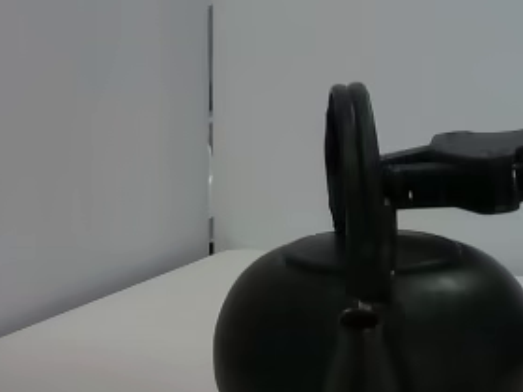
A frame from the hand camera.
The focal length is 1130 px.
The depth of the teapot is 41.9 cm.
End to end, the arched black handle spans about 8.3 cm.
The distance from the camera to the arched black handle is 42.0 cm.
